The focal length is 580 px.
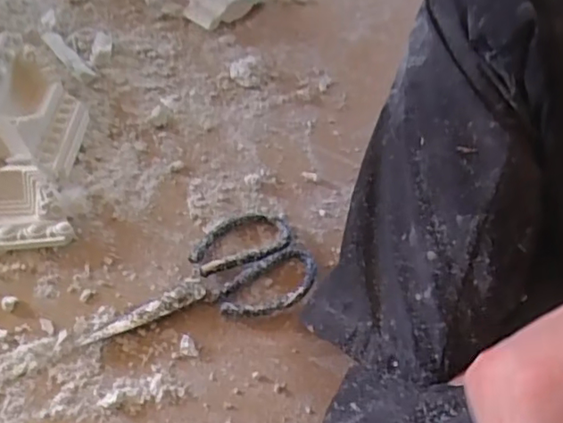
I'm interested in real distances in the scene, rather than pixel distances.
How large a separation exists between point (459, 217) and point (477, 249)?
0.084ft

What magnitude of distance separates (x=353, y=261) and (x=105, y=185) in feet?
0.831

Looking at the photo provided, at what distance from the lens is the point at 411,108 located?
0.473 metres

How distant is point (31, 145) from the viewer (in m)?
0.549

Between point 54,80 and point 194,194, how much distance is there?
0.191 meters

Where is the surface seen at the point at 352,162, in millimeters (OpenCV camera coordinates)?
(75, -51, 620)

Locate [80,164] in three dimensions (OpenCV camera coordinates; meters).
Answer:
(-0.196, -0.046, 0.564)

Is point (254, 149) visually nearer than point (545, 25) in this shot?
No

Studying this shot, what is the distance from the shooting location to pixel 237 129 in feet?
2.030

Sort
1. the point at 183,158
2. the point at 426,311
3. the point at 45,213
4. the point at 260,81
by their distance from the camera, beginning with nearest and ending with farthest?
1. the point at 426,311
2. the point at 45,213
3. the point at 183,158
4. the point at 260,81

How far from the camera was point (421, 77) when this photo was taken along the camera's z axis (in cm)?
47.8

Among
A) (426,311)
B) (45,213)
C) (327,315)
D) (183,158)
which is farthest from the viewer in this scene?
(183,158)

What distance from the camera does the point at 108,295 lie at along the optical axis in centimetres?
49.2

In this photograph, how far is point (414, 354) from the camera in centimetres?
40.8

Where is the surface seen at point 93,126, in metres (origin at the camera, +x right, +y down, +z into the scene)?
(-0.191, -0.086, 0.587)

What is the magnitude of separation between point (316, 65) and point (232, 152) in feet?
0.558

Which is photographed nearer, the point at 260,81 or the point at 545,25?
the point at 545,25

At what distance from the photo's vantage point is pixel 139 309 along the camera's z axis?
480 mm

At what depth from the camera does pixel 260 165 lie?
595 millimetres

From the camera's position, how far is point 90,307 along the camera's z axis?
483 mm

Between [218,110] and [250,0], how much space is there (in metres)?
0.190

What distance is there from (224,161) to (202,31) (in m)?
0.185
